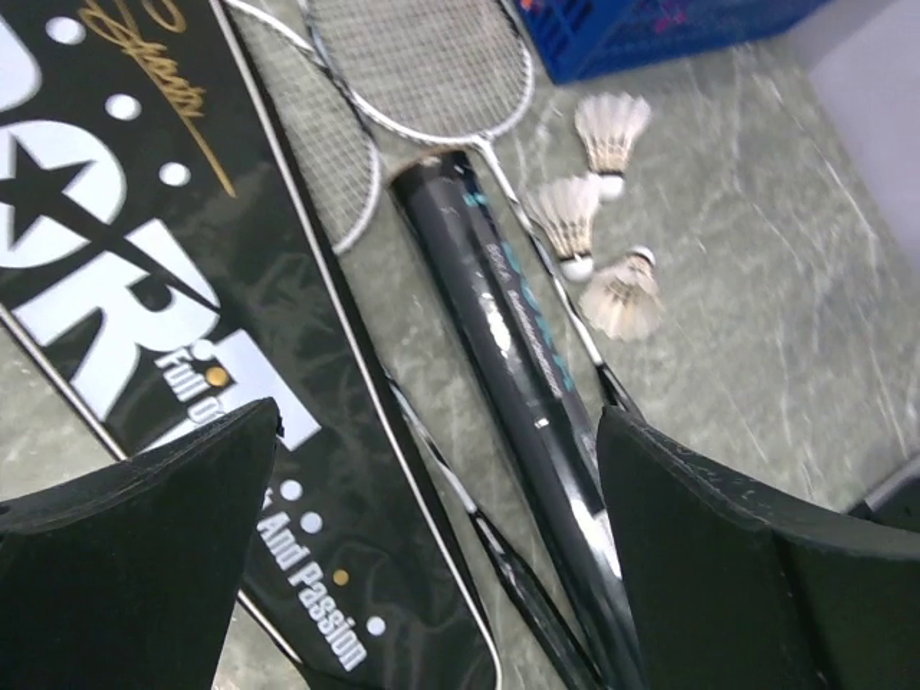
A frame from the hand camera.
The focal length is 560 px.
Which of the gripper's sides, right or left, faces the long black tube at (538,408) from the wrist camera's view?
Right.
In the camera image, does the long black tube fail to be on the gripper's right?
No.
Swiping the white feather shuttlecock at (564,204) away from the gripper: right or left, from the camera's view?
Right.
